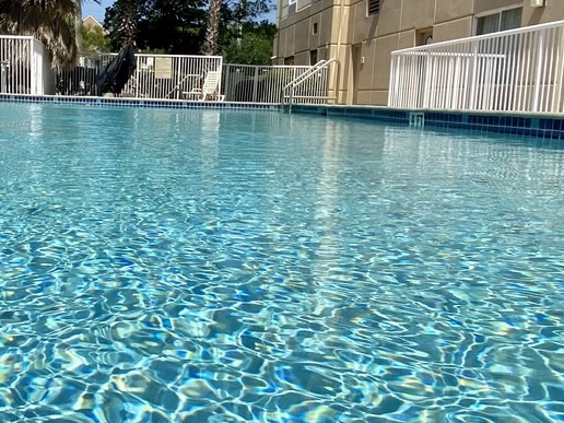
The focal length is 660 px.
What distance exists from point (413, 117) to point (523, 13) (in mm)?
2445

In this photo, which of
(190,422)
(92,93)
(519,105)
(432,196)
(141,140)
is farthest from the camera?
(92,93)

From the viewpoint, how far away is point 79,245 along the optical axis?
2427 mm

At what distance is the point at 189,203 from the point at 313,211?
24.4 inches

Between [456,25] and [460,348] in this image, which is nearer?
[460,348]

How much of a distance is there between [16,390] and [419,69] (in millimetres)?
11806

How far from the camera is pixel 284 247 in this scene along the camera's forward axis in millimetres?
2618

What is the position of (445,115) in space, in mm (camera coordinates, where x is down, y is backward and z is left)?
(-1555, -11293, -2468)

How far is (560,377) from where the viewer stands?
5.52ft

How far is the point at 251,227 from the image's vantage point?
2.93 metres

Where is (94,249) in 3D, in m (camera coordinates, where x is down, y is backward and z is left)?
(0.14, -2.39, 0.70)

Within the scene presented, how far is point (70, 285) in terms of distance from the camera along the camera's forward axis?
6.44ft

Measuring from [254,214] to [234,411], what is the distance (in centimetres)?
191

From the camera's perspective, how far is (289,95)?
2056cm

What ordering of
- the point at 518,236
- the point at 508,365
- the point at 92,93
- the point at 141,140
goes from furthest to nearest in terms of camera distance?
the point at 92,93 > the point at 141,140 > the point at 518,236 > the point at 508,365

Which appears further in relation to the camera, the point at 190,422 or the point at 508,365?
the point at 508,365

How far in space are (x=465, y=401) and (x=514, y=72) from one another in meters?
9.03

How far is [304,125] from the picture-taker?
11723 mm

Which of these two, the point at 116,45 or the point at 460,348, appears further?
the point at 116,45

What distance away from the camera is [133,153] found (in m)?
5.68

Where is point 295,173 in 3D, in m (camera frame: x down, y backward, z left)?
(-0.28, -4.87, -0.06)

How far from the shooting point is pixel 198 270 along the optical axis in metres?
2.23

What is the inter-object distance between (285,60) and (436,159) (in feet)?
62.7
